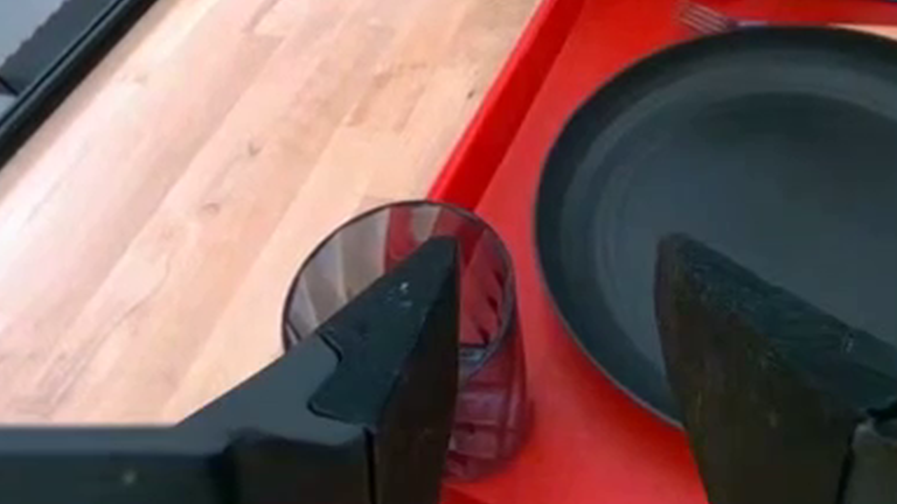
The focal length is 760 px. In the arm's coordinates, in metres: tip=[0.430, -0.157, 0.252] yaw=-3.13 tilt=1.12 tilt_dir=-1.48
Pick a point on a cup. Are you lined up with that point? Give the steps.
Cup: pixel (386, 232)
Going straight down, the gripper lands: below the image
Error right in the image ≈ -0.078 m
Error up in the image ≈ 0.130 m
Image right, in the arm's axes = (cos(yaw), sin(yaw)) = (cos(-3.13), sin(-3.13)) = (-1.000, -0.012)
Image up, in the arm's axes = (-sin(yaw), cos(yaw)) = (0.012, -1.000)
Move = error right * image right + error up * image up = -0.078 * (-1.000, -0.012) + 0.130 * (0.012, -1.000) = (0.080, -0.129) m
New position = tip + move = (0.430, -0.157) + (0.080, -0.129) = (0.510, -0.286) m
Distance to move = sqrt(0.080^2 + (-0.129)^2) = 0.152 m
Lined up (within 0.02 m)? 0.152 >= 0.02, so no
